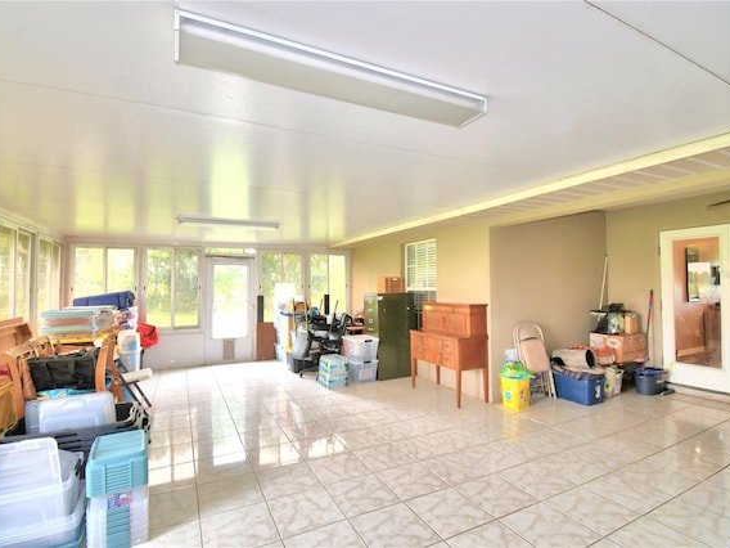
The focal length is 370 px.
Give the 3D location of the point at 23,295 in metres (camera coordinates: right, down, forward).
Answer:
(-4.33, 0.27, 4.63)

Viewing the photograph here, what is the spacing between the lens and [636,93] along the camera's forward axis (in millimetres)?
1762

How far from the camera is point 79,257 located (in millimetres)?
6381

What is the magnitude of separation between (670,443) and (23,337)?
6.66 m

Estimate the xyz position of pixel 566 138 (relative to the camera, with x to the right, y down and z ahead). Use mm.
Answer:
(1214, -819, 2291)

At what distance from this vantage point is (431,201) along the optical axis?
12.9ft

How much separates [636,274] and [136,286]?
26.8 ft

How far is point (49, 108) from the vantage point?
178cm

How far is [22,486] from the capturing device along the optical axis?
2.11 m

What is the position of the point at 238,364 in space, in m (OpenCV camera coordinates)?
(-2.42, 1.73, 7.07)

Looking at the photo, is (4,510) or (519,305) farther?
(519,305)

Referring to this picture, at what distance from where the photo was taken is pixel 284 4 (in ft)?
3.79

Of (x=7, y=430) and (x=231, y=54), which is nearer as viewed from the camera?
(x=231, y=54)

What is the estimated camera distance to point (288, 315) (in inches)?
273

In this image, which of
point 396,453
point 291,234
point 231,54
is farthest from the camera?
point 291,234

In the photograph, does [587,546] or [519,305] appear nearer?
[587,546]

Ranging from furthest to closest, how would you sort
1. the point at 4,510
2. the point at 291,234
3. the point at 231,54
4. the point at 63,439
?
1. the point at 291,234
2. the point at 63,439
3. the point at 4,510
4. the point at 231,54

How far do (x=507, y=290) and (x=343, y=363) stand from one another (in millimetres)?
2546

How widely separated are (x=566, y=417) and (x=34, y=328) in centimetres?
677

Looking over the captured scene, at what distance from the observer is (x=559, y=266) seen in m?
5.35

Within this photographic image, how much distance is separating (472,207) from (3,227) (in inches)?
205

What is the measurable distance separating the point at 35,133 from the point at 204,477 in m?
2.59

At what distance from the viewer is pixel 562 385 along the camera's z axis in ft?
15.8
